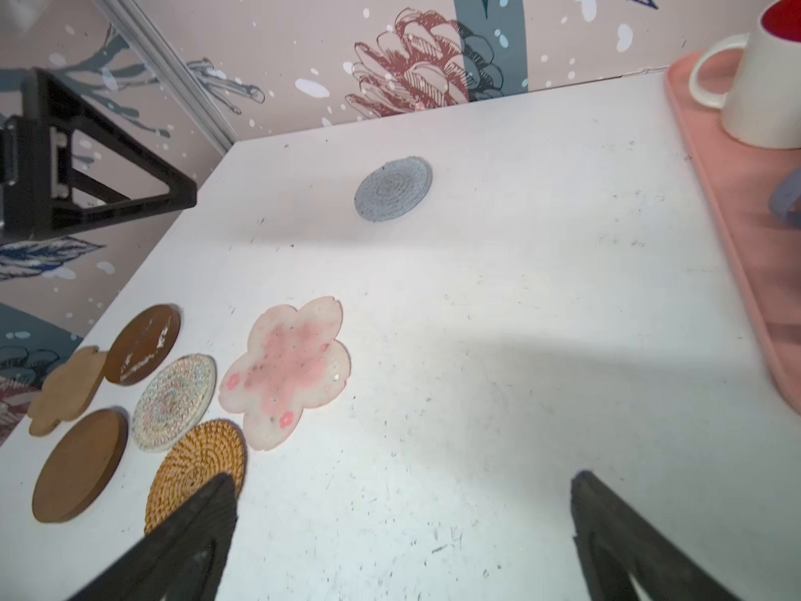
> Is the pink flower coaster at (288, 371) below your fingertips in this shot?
no
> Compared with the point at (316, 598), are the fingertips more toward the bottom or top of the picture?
top
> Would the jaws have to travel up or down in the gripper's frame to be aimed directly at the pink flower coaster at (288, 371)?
down
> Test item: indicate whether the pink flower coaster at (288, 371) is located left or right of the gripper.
left
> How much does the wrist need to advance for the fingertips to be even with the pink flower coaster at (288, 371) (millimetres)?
215mm
